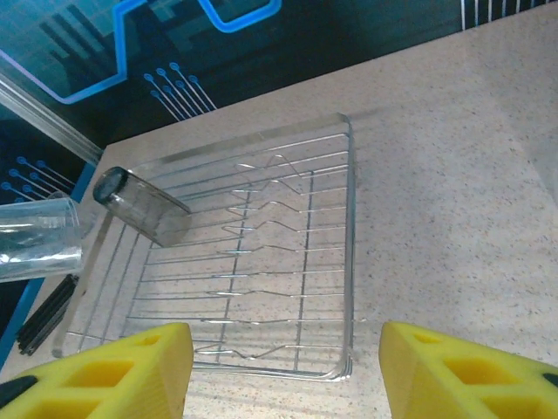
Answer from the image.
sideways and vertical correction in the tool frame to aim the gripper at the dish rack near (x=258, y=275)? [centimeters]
3.5 cm left and 22.8 cm down
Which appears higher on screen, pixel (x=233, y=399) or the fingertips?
the fingertips
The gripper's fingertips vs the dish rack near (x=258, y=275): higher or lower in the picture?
lower
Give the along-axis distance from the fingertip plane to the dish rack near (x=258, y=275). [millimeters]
336 mm
